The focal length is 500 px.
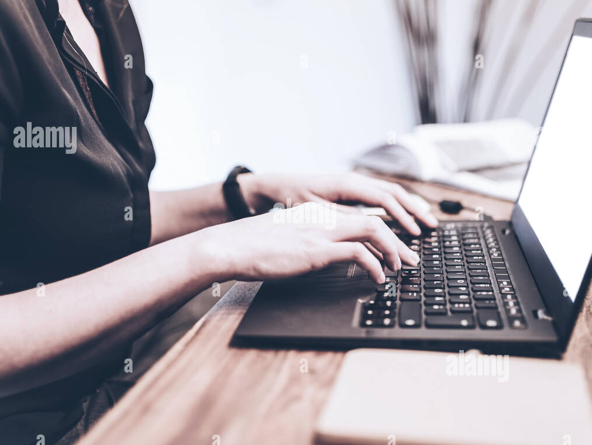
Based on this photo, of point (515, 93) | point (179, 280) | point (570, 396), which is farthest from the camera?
point (515, 93)

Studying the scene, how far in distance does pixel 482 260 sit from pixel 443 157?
491 millimetres

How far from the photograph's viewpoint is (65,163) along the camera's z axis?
1.79 ft

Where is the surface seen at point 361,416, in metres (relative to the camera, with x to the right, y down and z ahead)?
(0.04, 0.13, 0.32)

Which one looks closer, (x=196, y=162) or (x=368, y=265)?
(x=368, y=265)

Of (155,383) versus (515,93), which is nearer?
(155,383)

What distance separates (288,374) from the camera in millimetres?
388

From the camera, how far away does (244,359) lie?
0.41 meters

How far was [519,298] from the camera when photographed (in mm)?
442

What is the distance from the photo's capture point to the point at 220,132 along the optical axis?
1696 mm

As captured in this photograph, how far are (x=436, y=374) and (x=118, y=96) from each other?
2.01ft

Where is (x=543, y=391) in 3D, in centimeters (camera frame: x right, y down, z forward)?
(17, 12, 33)

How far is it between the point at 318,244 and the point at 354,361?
132 millimetres

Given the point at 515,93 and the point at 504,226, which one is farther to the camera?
the point at 515,93

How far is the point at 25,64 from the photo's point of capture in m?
0.50

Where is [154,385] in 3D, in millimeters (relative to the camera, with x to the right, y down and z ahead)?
(-109, 126, 385)

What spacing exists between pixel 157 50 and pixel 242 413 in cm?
146

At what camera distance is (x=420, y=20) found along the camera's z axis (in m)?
1.32

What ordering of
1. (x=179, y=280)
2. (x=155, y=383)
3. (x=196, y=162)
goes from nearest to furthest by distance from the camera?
(x=155, y=383) → (x=179, y=280) → (x=196, y=162)

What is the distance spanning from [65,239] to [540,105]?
4.26ft

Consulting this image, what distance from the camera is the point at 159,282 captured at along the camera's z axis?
0.45 meters

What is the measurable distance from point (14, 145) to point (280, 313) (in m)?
0.31

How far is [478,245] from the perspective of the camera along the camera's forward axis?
59cm
